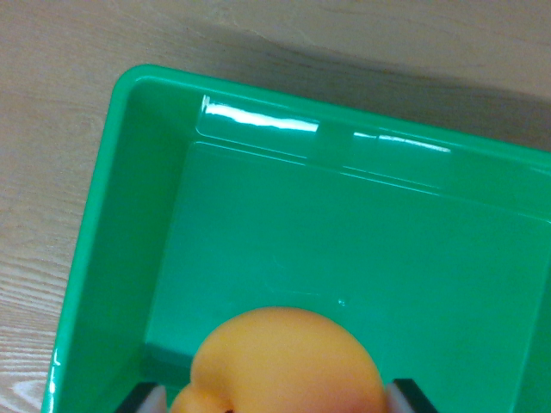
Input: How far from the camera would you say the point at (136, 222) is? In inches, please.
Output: 17 in
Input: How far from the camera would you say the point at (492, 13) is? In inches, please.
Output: 19 in
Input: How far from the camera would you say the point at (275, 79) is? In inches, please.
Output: 19 in
